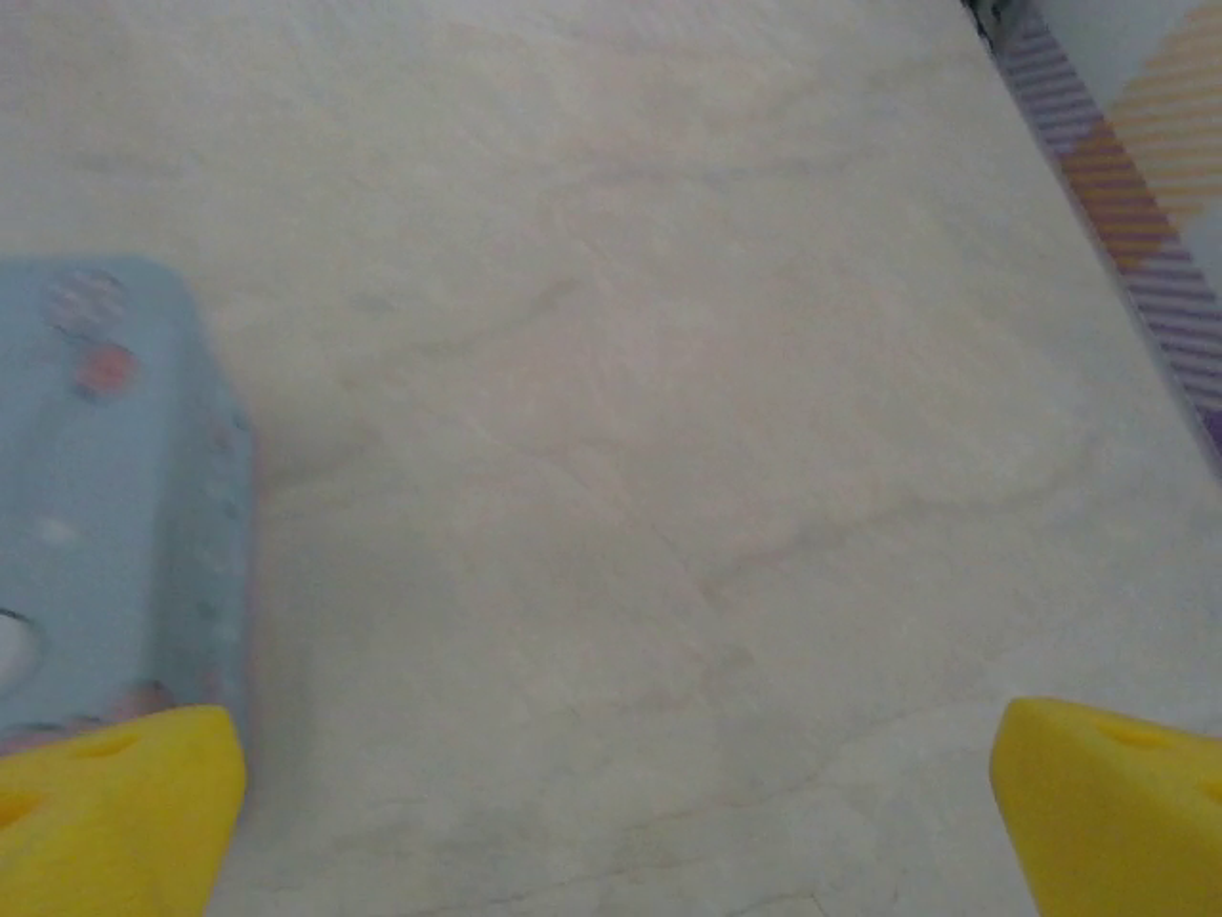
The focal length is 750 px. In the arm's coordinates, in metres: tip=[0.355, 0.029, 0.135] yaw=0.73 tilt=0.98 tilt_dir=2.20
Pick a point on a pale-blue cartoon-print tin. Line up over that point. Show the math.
Pale-blue cartoon-print tin: pixel (115, 480)
Spot straight below the gripper: (544, 818)
Error right in the image ≈ -0.094 m
Error up in the image ≈ 0.056 m
Image right, in the arm's axes = (cos(yaw), sin(yaw)) = (cos(0.73), sin(0.73)) = (0.745, 0.667)
Image up, in the arm's axes = (-sin(yaw), cos(yaw)) = (-0.667, 0.745)
Move = error right × image right + error up × image up = -0.094 × (0.745, 0.667) + 0.056 × (-0.667, 0.745) = (-0.107, -0.021) m
Goal = tip + move = (0.355, 0.029) + (-0.107, -0.021) = (0.248, 0.008) m
Distance to move = √((-0.107)² + (-0.021)²) = 0.109 m
Lined up to begin with (within 0.02 m)? 0.109 ≥ 0.02, so no
